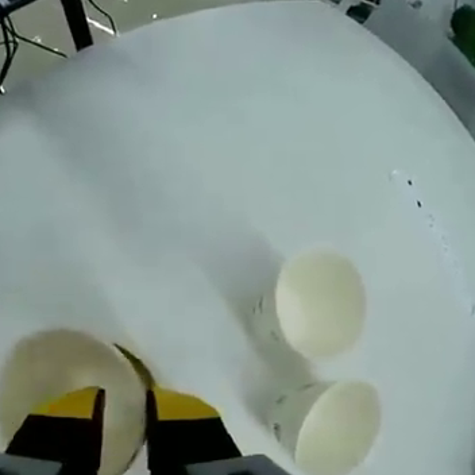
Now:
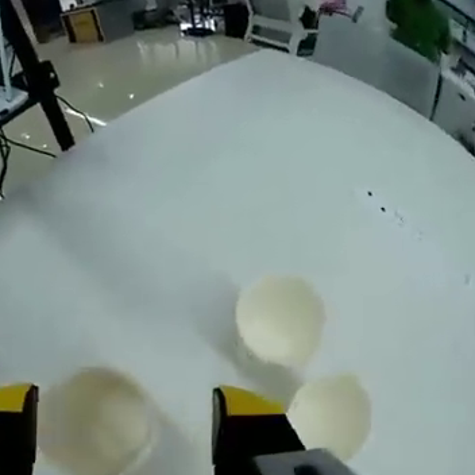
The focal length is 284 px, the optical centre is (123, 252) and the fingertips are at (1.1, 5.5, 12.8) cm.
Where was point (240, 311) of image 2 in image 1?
[281, 283]
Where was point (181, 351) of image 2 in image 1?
[194, 313]
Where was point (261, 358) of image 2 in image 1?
[289, 342]
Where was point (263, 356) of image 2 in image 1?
[292, 341]
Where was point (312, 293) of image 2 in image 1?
[358, 281]
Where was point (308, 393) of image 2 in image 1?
[333, 395]
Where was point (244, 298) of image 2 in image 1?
[287, 270]
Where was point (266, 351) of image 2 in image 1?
[296, 336]
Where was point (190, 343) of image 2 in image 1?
[208, 307]
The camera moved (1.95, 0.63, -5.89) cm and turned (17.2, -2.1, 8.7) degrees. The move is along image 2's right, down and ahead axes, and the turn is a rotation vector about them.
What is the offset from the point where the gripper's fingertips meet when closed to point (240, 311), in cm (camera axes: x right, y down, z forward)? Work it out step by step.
Match in image 1: (281, 283)
Lens distortion: too large to triangulate
Estimated depth ≈ 18.7 cm
Right of the camera ≈ 8.4 cm
Down from the camera ≈ 4.2 cm
From the fingertips = (right, down, depth) − fingertips = (8.4, 4.2, 18.7) − (1.1, 5.5, 12.8) = (7.3, -1.3, 5.9) cm
Between the fingers? no
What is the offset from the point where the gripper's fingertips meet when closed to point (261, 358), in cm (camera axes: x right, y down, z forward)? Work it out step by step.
Match in image 1: (289, 342)
Lens distortion: too large to triangulate
Estimated depth ≈ 16.5 cm
Right of the camera ≈ 9.2 cm
Down from the camera ≈ 7.1 cm
From the fingertips = (right, down, depth) − fingertips = (9.2, 7.1, 16.5) − (1.1, 5.5, 12.8) = (8.1, 1.6, 3.7) cm
Between the fingers? no
